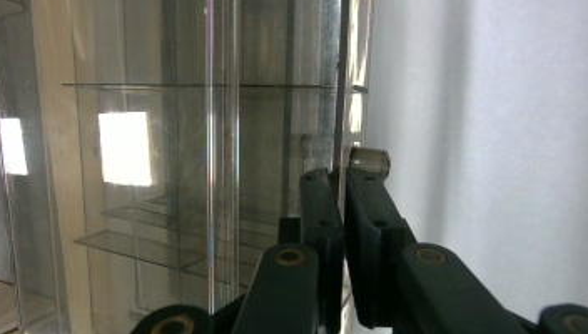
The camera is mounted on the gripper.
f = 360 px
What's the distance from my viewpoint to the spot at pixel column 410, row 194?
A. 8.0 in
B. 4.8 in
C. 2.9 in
A. 8.0 in
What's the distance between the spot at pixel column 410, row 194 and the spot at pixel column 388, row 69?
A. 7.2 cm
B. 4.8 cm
A. 7.2 cm
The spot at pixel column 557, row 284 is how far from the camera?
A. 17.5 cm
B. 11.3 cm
A. 17.5 cm
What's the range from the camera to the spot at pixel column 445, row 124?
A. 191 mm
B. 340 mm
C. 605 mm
A. 191 mm
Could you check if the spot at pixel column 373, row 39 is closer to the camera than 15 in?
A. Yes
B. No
A. Yes
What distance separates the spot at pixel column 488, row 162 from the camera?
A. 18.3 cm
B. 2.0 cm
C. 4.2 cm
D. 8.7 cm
A. 18.3 cm
